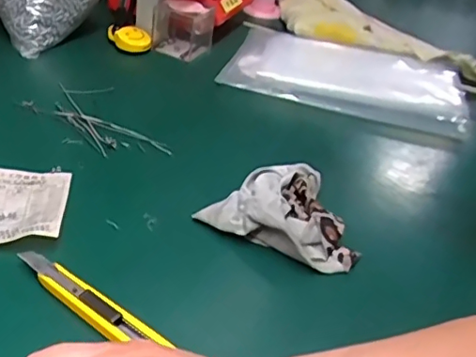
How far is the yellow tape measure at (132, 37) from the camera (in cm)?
67.2
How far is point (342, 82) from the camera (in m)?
0.635
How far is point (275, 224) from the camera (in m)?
0.397
